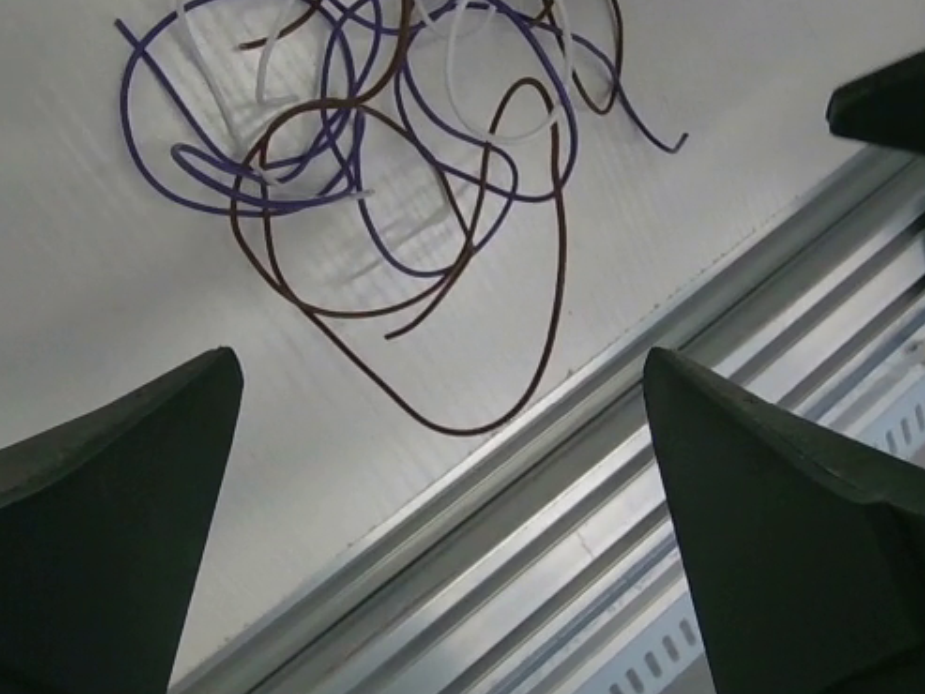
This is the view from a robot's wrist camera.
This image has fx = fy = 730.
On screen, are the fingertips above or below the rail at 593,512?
Above

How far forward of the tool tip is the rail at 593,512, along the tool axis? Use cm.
3.5 cm

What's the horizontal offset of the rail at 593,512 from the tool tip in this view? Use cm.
Right: 7.2 cm

